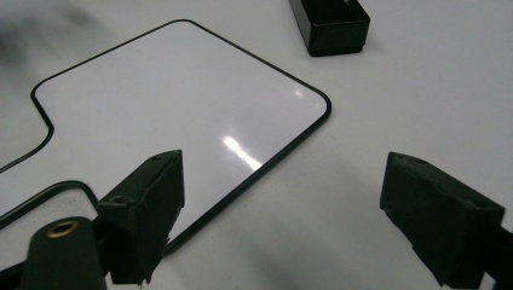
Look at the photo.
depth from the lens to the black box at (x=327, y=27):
8.3 inches
